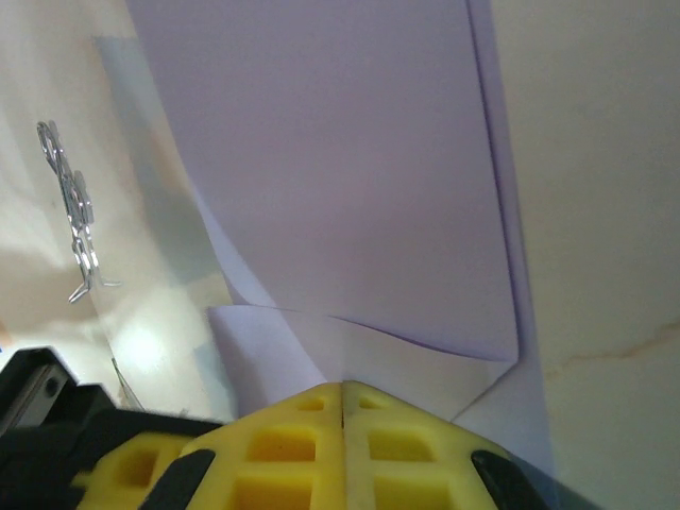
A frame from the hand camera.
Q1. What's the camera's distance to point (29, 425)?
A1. 126 millimeters.

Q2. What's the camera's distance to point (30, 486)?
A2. 100 millimeters.

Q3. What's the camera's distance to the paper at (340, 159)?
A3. 74 millimeters.

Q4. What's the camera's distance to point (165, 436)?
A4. 117 millimeters.

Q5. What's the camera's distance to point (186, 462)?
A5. 61 millimeters.

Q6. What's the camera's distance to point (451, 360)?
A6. 67 millimeters.

